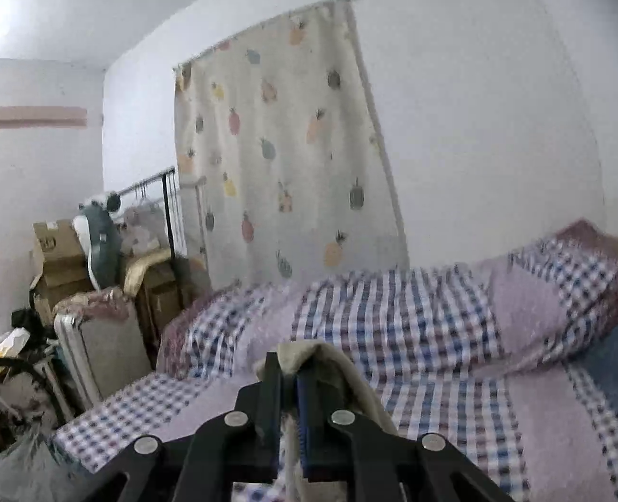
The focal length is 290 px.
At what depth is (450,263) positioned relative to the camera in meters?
1.170

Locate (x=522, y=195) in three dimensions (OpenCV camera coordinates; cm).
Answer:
(92.4, -26.6, 101.1)

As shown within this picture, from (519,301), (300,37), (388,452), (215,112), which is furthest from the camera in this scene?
(215,112)

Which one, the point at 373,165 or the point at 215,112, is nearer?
the point at 373,165

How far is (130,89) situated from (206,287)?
68.24 inches

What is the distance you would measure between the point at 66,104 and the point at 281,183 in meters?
2.088

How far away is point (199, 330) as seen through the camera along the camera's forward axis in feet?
3.383

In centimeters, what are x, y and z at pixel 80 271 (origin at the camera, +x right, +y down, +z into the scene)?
(-134.8, 8.2, 136.1)

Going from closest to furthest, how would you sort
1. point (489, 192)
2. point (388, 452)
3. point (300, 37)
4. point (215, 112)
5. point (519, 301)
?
point (388, 452)
point (519, 301)
point (489, 192)
point (300, 37)
point (215, 112)

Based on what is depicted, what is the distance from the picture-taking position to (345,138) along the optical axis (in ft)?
4.196

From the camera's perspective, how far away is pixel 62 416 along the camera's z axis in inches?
40.68

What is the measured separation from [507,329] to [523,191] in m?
0.687

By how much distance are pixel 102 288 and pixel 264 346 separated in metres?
1.046

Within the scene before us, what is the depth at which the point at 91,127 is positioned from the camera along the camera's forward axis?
1.858m

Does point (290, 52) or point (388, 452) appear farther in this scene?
point (290, 52)

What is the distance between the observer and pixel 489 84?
988mm

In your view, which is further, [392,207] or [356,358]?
[392,207]

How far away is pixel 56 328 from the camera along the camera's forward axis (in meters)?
1.059

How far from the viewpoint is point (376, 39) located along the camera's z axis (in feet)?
3.754

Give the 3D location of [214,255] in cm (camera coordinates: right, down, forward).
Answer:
(-53.5, 1.7, 161.3)

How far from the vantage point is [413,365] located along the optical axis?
788 mm

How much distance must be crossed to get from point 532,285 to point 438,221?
0.527 m

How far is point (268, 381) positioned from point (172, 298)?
161.6 centimetres
